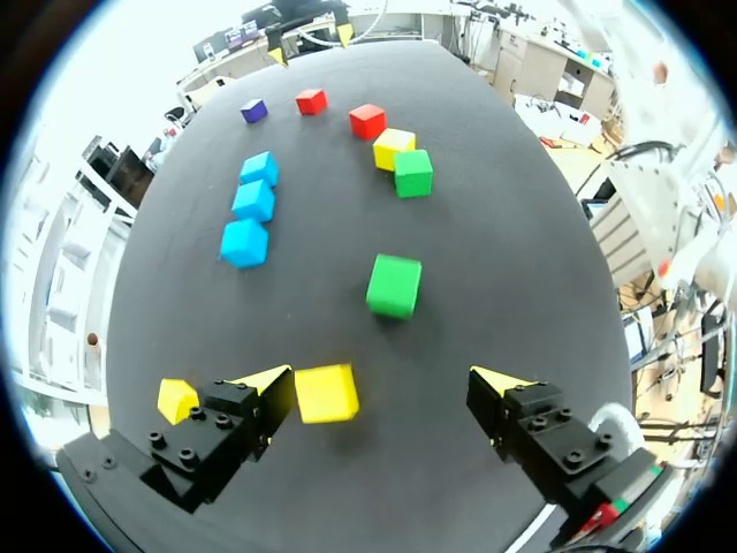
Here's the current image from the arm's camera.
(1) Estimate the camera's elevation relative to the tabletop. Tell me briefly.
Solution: The camera is at 168 millimetres.
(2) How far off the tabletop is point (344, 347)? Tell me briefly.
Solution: Its height is 0 millimetres.
